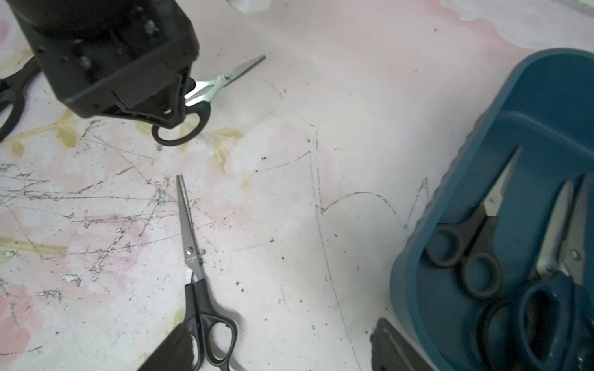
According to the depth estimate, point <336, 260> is 22.5 cm from the camera.
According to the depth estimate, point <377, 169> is 25.0 cm from the camera.
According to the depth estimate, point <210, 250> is 22.4 cm from the camera.
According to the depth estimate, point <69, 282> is 21.2 cm from the camera.
